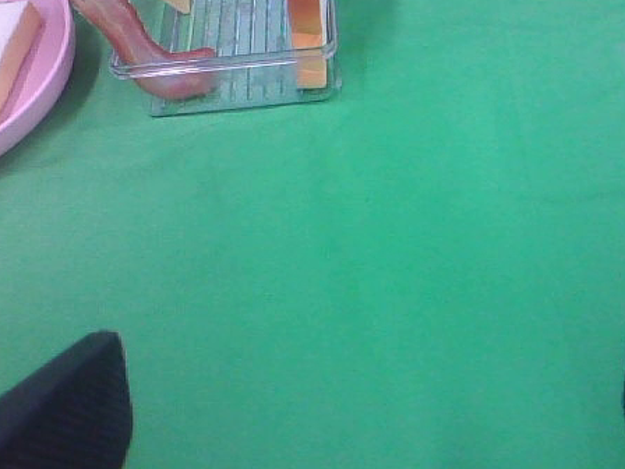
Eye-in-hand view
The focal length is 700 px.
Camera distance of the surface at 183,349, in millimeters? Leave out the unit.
361
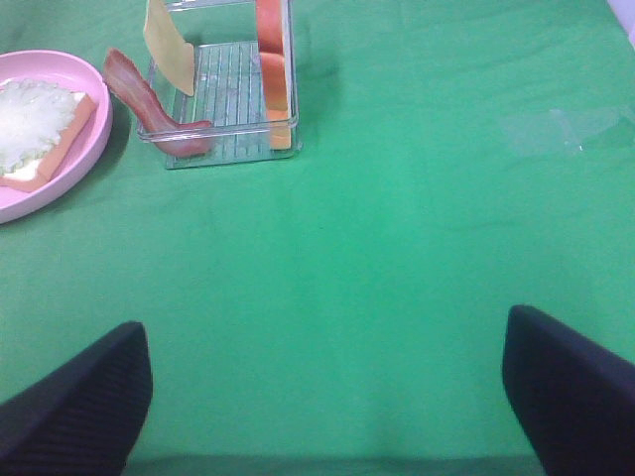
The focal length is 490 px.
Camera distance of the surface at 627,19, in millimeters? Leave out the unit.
503
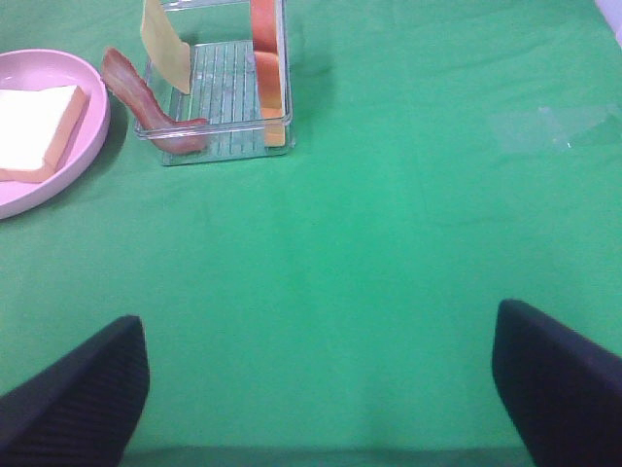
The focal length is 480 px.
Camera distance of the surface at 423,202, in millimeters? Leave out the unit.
396
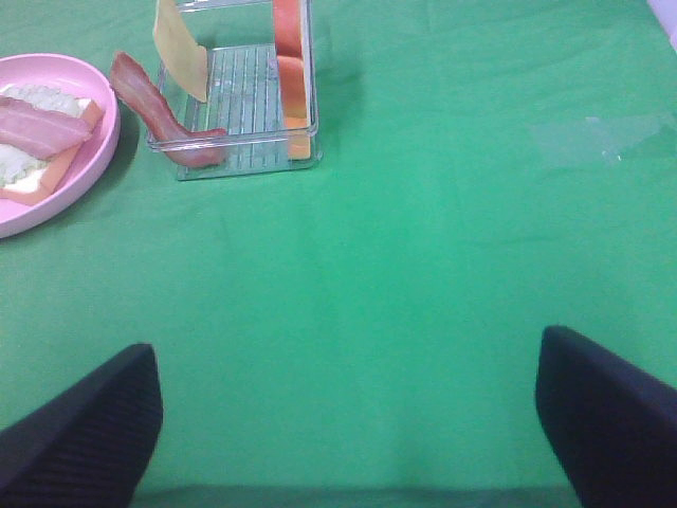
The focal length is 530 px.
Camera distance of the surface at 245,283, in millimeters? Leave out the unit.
380
